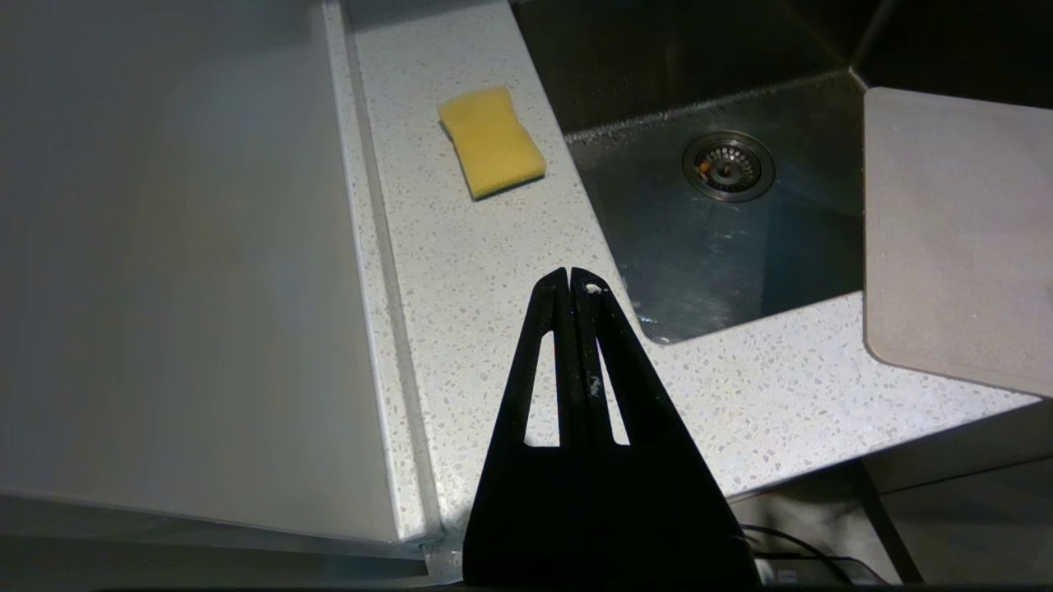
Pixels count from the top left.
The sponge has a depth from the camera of 419 mm.
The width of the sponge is 58 mm.
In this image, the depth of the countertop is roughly 398 mm.
